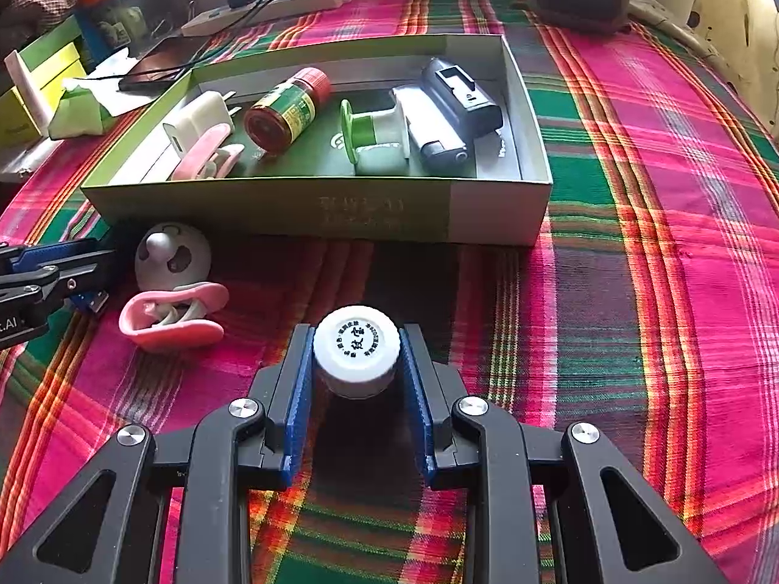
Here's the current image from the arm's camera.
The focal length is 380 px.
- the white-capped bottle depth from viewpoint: 0.11m
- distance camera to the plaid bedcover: 0.14m
